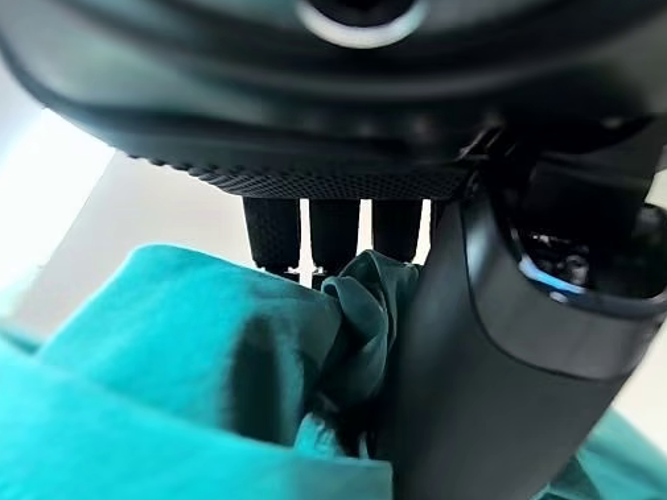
The camera's distance to point <8, 362> comes out to 3.2 inches.
The image puts point <614, 259> at a depth of 2.4 inches.
The distance separating point <614, 259> and point <362, 198> is roughly 2.0 inches.
Seen from the camera, point <641, 69> lies at a depth of 1.9 inches.
Between point <65, 119> and point <362, 198>, the one that comes first in depth is point <65, 119>.
The straight-line distance between point <571, 81> and point <283, 466> is 2.9 inches.
Between point <283, 466> and point <571, 81>, the greater distance from the camera belongs to point <283, 466>.
